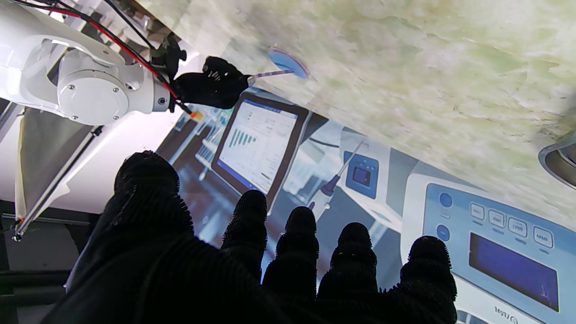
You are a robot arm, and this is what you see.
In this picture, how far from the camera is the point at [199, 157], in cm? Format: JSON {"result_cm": 106.3}
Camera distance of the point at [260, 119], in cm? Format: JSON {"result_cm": 95.9}
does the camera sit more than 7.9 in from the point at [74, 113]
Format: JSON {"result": true}
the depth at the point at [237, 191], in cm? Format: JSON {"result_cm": 87.7}
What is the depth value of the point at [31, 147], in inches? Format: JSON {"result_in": 62.6}
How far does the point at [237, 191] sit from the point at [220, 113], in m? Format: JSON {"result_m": 0.411}
